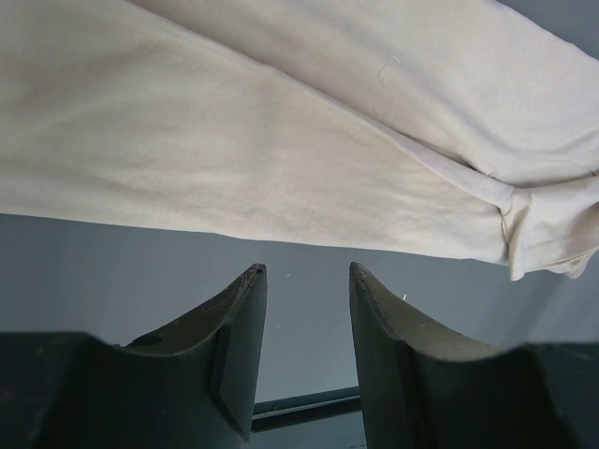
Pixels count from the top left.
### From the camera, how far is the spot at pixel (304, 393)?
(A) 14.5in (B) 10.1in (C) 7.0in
(A) 14.5in

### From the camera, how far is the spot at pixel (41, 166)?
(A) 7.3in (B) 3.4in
(A) 7.3in

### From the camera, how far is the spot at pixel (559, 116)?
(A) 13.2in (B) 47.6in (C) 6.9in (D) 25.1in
(A) 13.2in

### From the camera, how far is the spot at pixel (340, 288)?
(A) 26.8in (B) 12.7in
(B) 12.7in

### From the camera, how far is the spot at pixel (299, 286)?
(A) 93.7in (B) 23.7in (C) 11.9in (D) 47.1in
(C) 11.9in

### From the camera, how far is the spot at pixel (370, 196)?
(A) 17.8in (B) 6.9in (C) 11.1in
(C) 11.1in

